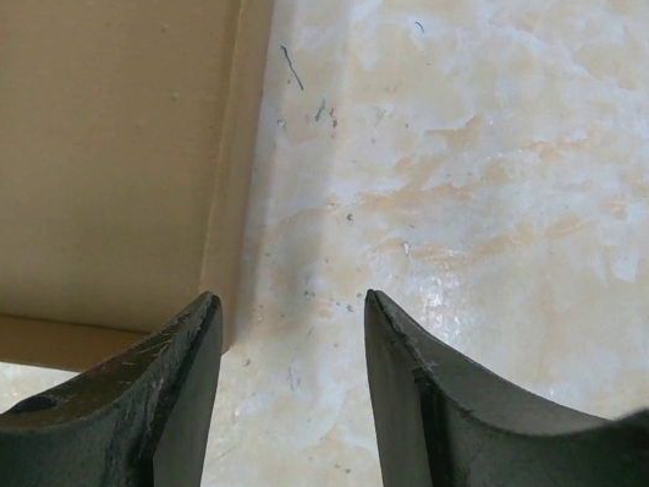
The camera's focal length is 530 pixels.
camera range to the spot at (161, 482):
3.3 in
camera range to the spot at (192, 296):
9.8 in
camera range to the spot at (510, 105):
10.1 in
